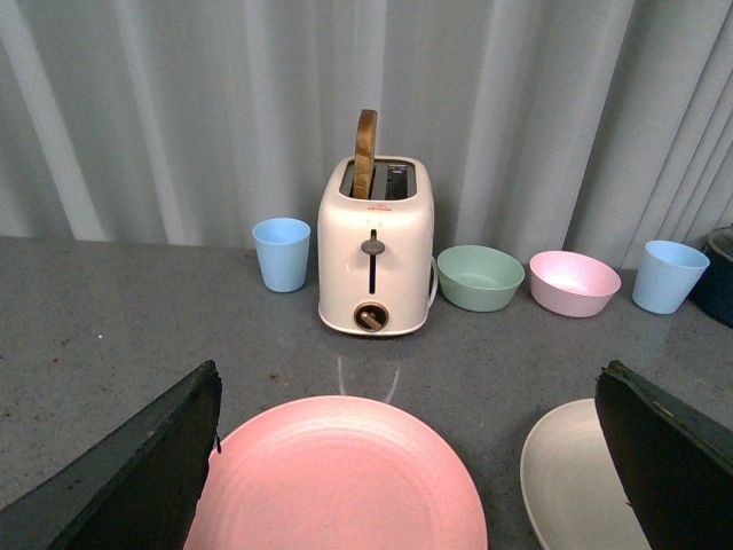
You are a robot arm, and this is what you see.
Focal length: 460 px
Operator: quick check: the spot at pixel column 298, row 415 or the spot at pixel column 569, row 139 closer to cam?
Robot: the spot at pixel column 298, row 415
Operator: Which is the more faraway one, the spot at pixel column 418, row 160 or the pink plate at pixel column 338, row 474?
Robot: the spot at pixel column 418, row 160
Operator: How far back from the lens is the spot at pixel column 643, row 265 in cm? Roughly is fine. Don't use digits.
Robot: sixty-three centimetres
